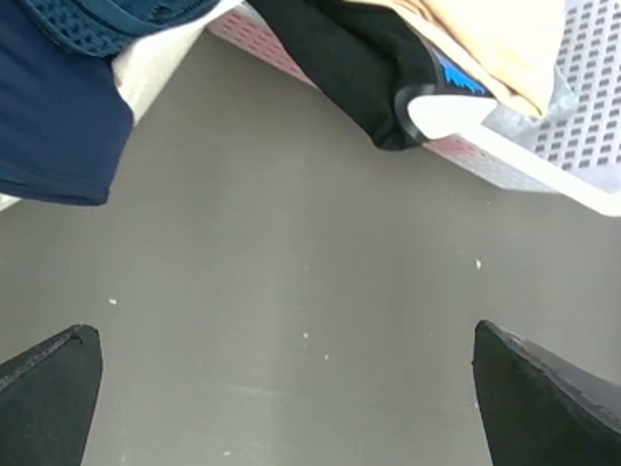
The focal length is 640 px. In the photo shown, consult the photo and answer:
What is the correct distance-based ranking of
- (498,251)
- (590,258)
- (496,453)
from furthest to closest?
(590,258) > (498,251) > (496,453)

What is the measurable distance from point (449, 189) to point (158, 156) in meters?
0.225

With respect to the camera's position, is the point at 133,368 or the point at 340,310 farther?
the point at 340,310

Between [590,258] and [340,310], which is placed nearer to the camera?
[340,310]

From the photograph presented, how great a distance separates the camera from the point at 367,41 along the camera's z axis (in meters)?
0.348

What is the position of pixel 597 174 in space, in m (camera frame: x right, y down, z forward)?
(0.203, -0.041, 0.466)

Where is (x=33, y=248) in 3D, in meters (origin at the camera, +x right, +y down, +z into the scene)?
(-0.165, 0.009, 0.374)

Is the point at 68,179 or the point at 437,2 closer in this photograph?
the point at 68,179

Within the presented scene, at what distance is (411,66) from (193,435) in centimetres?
25.4

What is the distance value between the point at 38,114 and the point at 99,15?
0.125 feet

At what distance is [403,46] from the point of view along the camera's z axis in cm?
34.1

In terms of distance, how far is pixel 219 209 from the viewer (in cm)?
42.6

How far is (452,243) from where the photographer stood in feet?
1.633

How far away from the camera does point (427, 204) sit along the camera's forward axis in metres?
0.494

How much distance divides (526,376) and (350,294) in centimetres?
33.9

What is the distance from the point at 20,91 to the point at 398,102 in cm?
20.5

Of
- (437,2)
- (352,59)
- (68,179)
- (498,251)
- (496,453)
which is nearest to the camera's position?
(496,453)

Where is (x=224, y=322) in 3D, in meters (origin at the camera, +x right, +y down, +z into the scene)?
(-0.056, 0.058, 0.415)

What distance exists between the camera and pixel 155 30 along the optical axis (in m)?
0.211

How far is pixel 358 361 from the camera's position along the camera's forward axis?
0.449m

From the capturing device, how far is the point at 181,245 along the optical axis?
1.351 feet

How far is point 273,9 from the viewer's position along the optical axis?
0.333 metres

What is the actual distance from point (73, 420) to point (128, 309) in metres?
0.271
